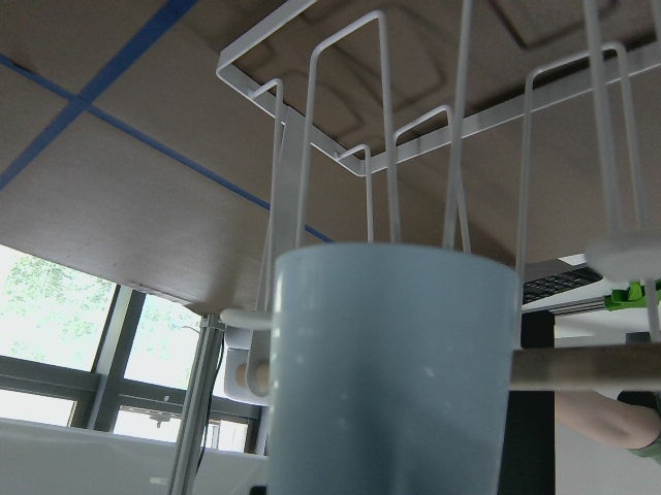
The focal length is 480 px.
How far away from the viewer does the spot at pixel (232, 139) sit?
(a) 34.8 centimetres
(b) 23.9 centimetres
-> (a) 34.8 centimetres
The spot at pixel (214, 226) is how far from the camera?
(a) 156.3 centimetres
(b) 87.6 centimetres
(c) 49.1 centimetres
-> (c) 49.1 centimetres
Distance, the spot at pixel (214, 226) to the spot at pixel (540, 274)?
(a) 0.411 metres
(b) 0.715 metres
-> (a) 0.411 metres
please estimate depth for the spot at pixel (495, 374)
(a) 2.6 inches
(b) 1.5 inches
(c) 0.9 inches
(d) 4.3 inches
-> (d) 4.3 inches
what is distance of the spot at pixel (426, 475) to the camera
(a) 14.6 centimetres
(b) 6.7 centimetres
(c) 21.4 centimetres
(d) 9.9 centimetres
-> (d) 9.9 centimetres
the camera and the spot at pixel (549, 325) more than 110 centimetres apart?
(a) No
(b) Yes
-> (a) No
